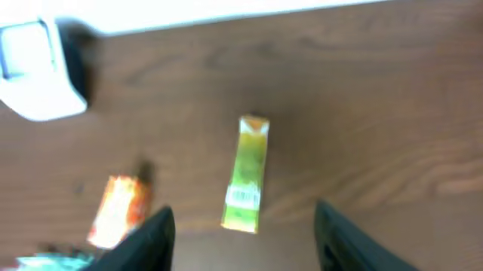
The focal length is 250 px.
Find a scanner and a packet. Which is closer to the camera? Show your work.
Scanner: at (32, 71), depth ~ 32.9 cm
Packet: at (248, 173), depth ~ 28.4 cm
Comparison: 28.4 < 32.9
Closer to the camera: packet
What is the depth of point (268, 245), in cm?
30.8
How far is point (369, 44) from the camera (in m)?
0.412
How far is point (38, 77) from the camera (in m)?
0.326
